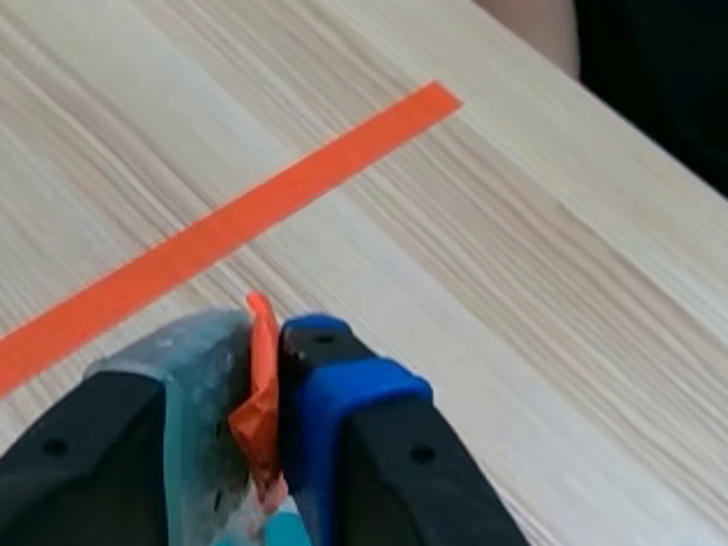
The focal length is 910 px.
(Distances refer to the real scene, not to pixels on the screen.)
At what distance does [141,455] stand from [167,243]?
0.274m

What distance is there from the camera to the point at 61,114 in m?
0.389

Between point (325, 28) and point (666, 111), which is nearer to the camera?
point (325, 28)

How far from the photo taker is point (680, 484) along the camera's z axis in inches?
13.48

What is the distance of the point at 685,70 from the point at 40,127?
0.389 m

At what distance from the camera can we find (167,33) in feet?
1.410

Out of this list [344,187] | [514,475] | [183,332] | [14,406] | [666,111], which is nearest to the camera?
[183,332]

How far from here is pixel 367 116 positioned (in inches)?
16.68

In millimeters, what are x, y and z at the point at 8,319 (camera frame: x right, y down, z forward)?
(-130, 17, 328)

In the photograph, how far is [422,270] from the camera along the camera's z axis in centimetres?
37.8

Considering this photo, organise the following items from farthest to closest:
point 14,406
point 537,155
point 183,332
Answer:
point 537,155, point 14,406, point 183,332

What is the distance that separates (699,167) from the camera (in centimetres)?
59.4

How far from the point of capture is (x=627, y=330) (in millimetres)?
381

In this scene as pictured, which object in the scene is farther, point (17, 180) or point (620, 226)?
point (620, 226)

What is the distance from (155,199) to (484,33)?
0.202 metres

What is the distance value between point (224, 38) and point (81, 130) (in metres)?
0.089

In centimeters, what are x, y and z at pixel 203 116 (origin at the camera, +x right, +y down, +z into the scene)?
(-7.1, -6.9, 40.4)

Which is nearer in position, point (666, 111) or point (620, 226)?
point (620, 226)

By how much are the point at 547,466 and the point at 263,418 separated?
9.44 inches

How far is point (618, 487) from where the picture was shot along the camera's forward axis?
337 millimetres

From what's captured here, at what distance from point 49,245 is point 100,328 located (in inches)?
1.68

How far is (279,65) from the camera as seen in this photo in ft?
1.414

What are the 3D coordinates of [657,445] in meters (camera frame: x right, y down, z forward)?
(0.115, 0.068, 0.351)
